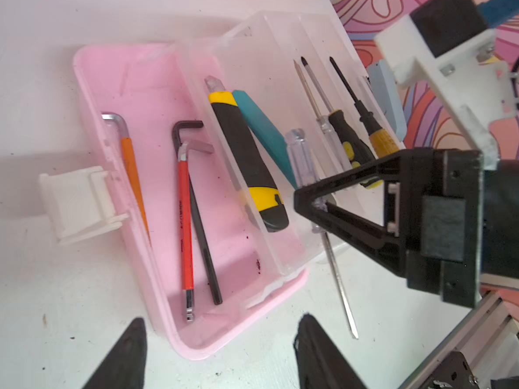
> Horizontal and vertical move so the jaws point at the pink box at (123, 93)?
Go 109 millimeters to the left and 7 millimeters up.
> Teleop check — nudging the hand 500 millimeters forward, would it still be short of the pink box at (123, 93)?
No
